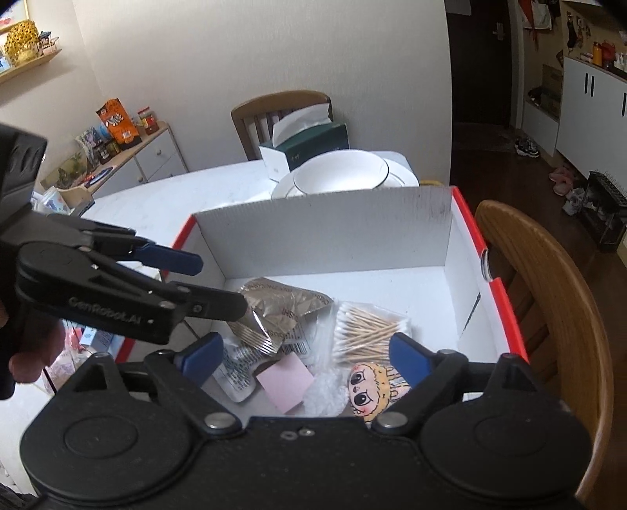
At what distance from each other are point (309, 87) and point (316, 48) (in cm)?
17.8

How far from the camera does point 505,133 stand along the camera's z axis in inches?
82.23

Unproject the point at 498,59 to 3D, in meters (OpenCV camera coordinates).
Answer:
(1.757, -1.921, 1.718)

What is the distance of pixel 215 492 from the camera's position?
35 mm

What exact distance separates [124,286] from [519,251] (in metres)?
0.422

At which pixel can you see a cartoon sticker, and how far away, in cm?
(372, 388), 21.2 cm

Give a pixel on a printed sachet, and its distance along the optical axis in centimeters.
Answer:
[235, 377], 26.4 centimeters

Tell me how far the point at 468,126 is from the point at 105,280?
9.930 feet

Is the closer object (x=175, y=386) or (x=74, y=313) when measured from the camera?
(x=175, y=386)

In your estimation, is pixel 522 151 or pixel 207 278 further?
pixel 522 151

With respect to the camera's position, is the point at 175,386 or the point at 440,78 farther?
the point at 440,78

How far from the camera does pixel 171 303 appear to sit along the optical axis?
12.7 cm

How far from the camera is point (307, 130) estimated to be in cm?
48.8

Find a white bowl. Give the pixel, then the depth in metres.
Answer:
(341, 177), 0.370 metres

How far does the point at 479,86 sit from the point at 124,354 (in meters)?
3.059

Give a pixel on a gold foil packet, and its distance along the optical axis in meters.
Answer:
(274, 306), 0.271 meters

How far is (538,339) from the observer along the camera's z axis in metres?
0.288

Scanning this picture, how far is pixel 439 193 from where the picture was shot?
0.251 m

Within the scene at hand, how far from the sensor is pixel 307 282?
34.3 cm

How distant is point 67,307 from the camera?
0.089 m

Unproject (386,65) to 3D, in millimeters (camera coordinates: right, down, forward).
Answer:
(310, -788, 906)

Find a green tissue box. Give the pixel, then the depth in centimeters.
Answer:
(310, 145), 47.5 centimeters
